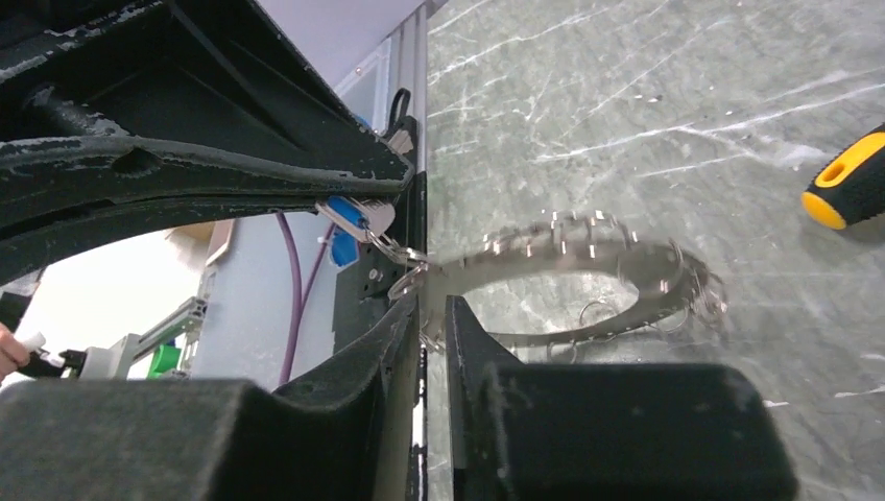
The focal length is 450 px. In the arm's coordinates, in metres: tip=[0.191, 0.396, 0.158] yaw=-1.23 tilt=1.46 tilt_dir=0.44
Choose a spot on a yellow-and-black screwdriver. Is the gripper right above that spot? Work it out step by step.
Yellow-and-black screwdriver: at (843, 197)
Going straight down, the gripper lands at: (433, 305)
Error right in the image: about 0.117 m
Error up in the image: about 0.053 m
Image right, in the arm's axes = (cos(yaw), sin(yaw)) = (cos(-1.23), sin(-1.23)) = (0.334, -0.942)
Image up, in the arm's axes = (-sin(yaw), cos(yaw)) = (0.942, 0.334)
Move = error right * image right + error up * image up = 0.117 * (0.334, -0.942) + 0.053 * (0.942, 0.334) = (0.089, -0.093) m
Goal = tip + move = (0.191, 0.396) + (0.089, -0.093) = (0.280, 0.303) m
Distance to move = sqrt(0.089^2 + (-0.093)^2) = 0.129 m
Lined up (within 0.02 m)? 0.129 >= 0.02, so no
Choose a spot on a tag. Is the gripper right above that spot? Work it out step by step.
Tag: at (355, 216)
Going straight down, the gripper lands at: (433, 305)
Error right in the image: about -0.004 m
Error up in the image: about 0.022 m
Image right, in the arm's axes = (cos(yaw), sin(yaw)) = (cos(-1.23), sin(-1.23)) = (0.334, -0.942)
Image up, in the arm's axes = (-sin(yaw), cos(yaw)) = (0.942, 0.334)
Move = error right * image right + error up * image up = -0.004 * (0.334, -0.942) + 0.022 * (0.942, 0.334) = (0.019, 0.011) m
Goal = tip + move = (0.191, 0.396) + (0.019, 0.011) = (0.210, 0.407) m
Distance to move = sqrt(0.019^2 + 0.011^2) = 0.022 m
Lined up (within 0.02 m)? 0.022 >= 0.02, so no
